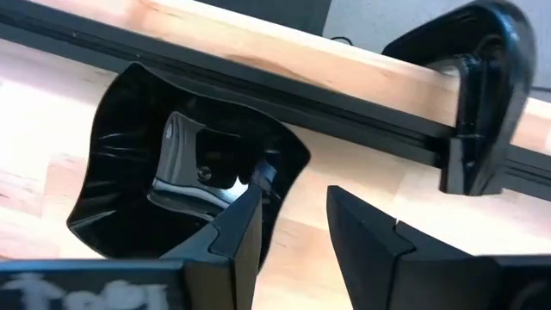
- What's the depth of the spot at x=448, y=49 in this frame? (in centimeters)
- 12.7 centimeters or so.
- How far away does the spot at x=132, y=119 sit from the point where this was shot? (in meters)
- It's 0.132 meters away.
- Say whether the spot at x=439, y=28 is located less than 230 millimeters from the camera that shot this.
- yep
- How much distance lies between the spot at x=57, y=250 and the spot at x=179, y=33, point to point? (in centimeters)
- Close to 15.0 centimeters.
